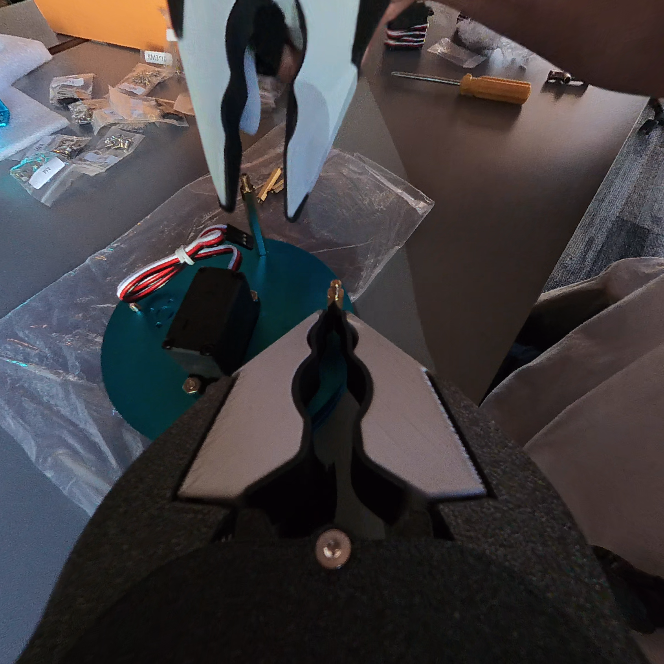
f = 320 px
Q: Which lies at a shorter distance from the camera: point 79,44 or point 439,470?
[a] point 439,470
[b] point 79,44
A: a
Q: What's the z-distance of point 263,237 from the camera?
[a] 8.5 cm
[b] 17.2 cm
A: b
Q: What distance is point 446,111 from the camera at?
[a] 33.1 cm
[b] 17.1 cm
A: a
